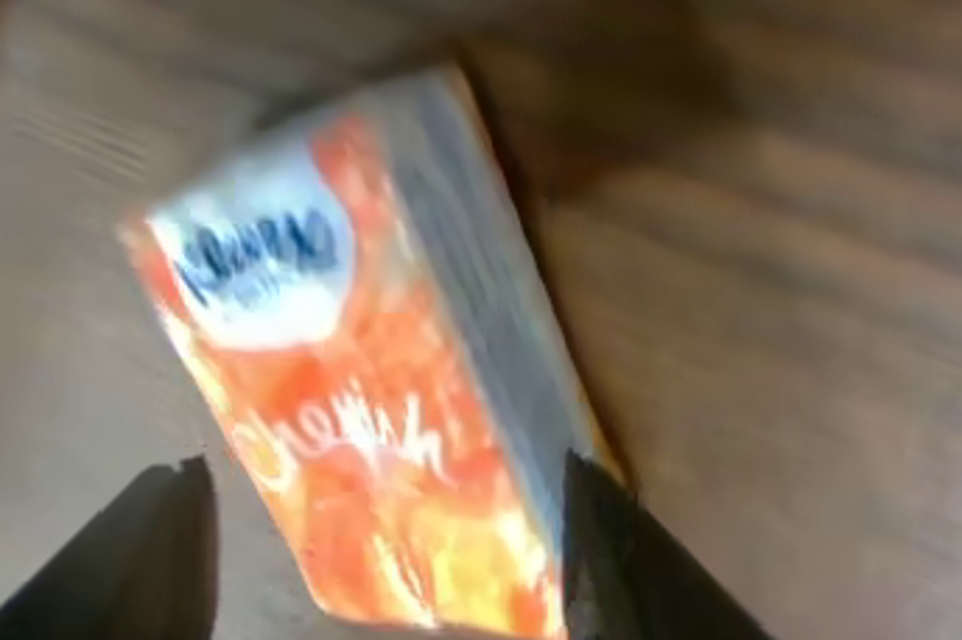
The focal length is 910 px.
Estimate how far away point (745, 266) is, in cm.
11.1
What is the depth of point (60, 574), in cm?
6.9
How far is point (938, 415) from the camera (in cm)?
10.5
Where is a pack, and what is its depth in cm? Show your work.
Position in the image: (370, 389)
Edge pixels: (282, 124), (481, 629)
Apparent size = sqrt((481 - 282)^2 + (629 - 124)^2) = 543 px
Actual size ≈ 8.0 cm
Distance from the camera = focal length * actual size / apparent size = 910 * 8.0 / 543 = 13.4 cm
